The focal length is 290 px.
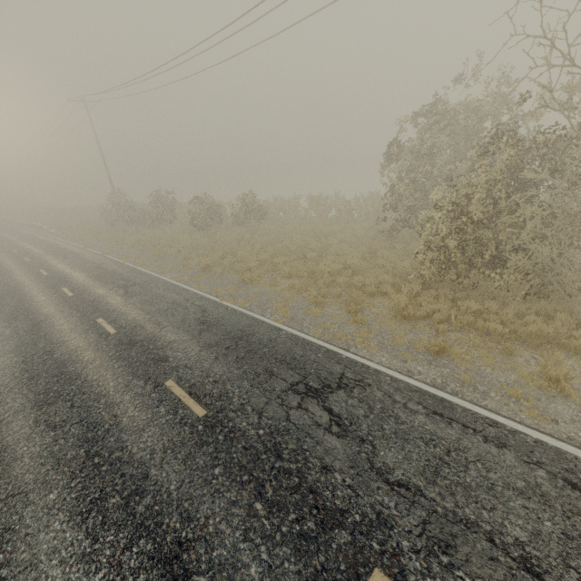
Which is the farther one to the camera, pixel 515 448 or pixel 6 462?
pixel 6 462

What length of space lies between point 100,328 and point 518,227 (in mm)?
13828

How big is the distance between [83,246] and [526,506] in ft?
97.1

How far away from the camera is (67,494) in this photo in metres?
5.23

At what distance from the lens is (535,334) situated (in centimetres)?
727

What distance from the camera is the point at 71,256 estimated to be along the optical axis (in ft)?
69.6

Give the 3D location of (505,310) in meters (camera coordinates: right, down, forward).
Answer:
(6.40, 0.58, 8.66)

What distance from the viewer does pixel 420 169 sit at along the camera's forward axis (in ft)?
42.3

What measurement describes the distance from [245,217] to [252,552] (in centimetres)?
2326

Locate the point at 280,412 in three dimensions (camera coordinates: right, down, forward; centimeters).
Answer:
(-22, 261, 622)

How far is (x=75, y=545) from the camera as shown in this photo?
14.8 ft

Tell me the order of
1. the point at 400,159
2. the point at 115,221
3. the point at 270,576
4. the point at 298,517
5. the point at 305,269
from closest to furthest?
the point at 270,576 → the point at 298,517 → the point at 305,269 → the point at 400,159 → the point at 115,221

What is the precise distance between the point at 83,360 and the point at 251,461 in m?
6.73

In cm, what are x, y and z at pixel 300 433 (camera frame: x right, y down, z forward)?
(19, 281, 570)

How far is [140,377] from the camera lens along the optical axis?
7836 millimetres

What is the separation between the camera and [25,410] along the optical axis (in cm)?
732

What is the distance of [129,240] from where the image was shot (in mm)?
22734

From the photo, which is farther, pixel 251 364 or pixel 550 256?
pixel 550 256

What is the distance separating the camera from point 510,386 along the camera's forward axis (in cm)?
644

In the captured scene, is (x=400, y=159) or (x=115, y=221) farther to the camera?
(x=115, y=221)

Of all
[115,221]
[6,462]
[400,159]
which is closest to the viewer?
[6,462]

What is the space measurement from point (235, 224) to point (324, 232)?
783 cm

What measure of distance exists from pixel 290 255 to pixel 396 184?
6484 mm
